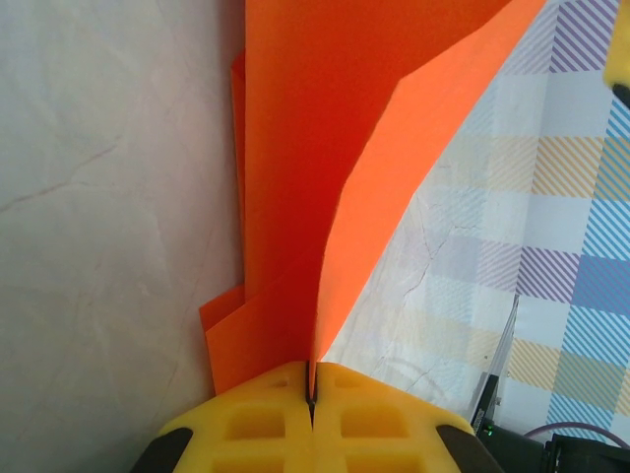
**Question:** How far is the paper located at x=295, y=148 from me, looking through this camera?
**Answer:** 7.0 cm

**Question:** Given pixel x=87, y=185 and pixel x=488, y=364, return the one closer to the camera.
**Answer:** pixel x=87, y=185

**Question:** Distance of pixel x=406, y=21 from the lens?
**Answer:** 6.9 cm

